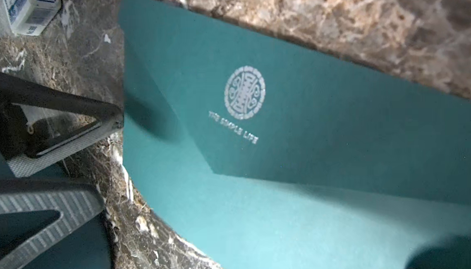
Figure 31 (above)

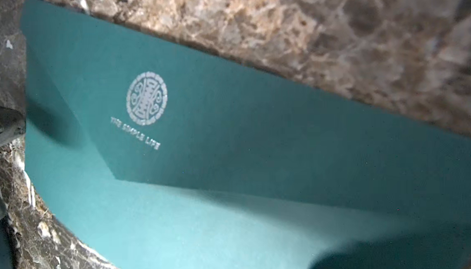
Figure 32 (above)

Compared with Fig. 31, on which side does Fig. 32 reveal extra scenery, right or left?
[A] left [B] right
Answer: B
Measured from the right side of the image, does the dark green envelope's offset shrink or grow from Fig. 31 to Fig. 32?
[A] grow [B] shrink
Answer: A
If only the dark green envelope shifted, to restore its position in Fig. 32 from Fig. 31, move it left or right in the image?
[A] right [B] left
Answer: B
